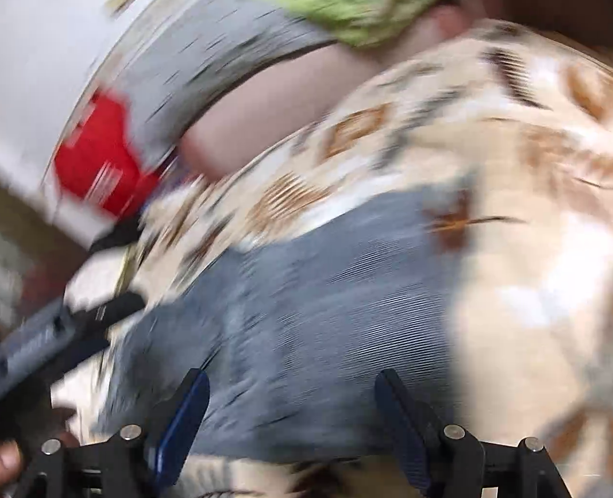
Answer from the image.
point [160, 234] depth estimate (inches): 26.8
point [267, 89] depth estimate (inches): 23.2
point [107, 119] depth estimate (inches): 25.1
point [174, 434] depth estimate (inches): 2.7
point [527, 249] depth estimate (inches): 5.8
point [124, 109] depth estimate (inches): 26.6
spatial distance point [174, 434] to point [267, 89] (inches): 26.1
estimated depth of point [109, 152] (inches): 25.3
